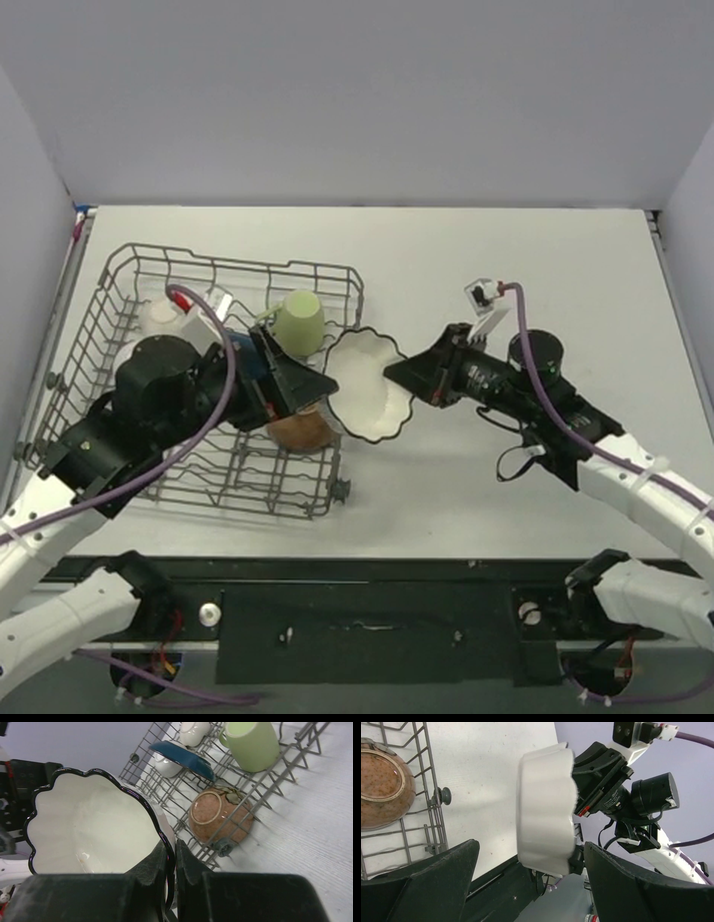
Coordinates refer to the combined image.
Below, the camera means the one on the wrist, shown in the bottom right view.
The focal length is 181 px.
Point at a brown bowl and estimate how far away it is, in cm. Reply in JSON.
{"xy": [382, 788], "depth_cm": 23.0}
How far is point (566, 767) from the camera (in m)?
0.14
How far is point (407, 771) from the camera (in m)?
0.26
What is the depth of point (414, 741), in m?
0.33
